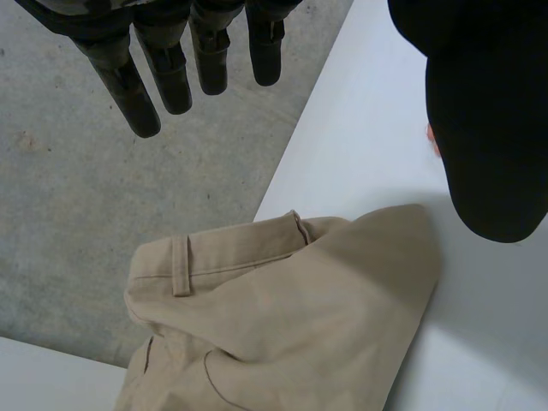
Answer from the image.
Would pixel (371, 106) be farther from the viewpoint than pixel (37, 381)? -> no
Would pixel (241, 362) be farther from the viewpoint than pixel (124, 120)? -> no
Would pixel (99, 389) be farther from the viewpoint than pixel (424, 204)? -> yes
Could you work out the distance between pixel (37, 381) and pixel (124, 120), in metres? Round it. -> ~0.44 m
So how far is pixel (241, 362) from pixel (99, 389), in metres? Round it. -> ~0.49 m
